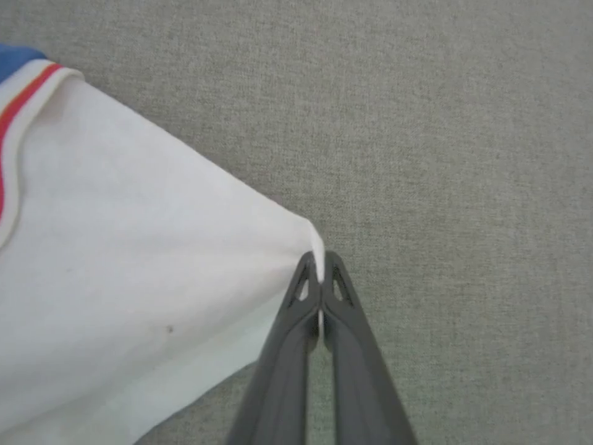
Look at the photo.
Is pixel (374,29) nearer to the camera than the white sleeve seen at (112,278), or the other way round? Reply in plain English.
Between the white sleeve seen at (112,278) and pixel (374,29), the lens is nearest to the white sleeve seen at (112,278).
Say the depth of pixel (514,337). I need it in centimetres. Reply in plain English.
Seen from the camera, pixel (514,337) lies at a depth of 12.6 centimetres.
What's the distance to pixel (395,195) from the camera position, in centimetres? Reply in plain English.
The range from the camera to pixel (395,195) is 13.4 centimetres.
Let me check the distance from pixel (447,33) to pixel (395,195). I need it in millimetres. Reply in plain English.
The 3D distance between pixel (447,33) and pixel (395,195) comes to 107 millimetres.
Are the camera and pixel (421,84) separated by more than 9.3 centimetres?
yes
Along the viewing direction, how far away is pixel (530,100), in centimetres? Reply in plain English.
The distance between the lens and pixel (530,100) is 16.3 centimetres.
